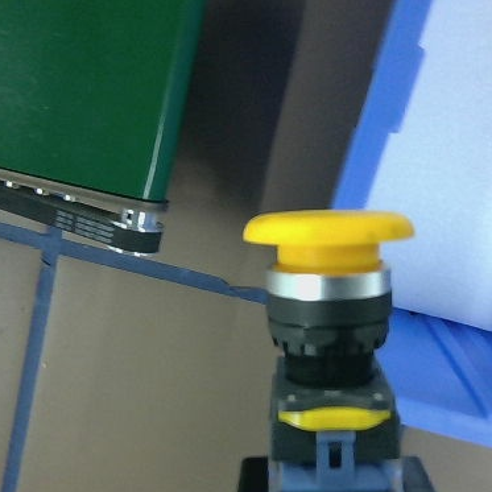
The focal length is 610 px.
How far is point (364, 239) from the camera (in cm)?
13.0
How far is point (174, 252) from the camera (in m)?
0.375
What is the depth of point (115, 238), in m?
0.301
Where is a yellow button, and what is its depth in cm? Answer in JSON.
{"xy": [322, 240], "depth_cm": 12.8}
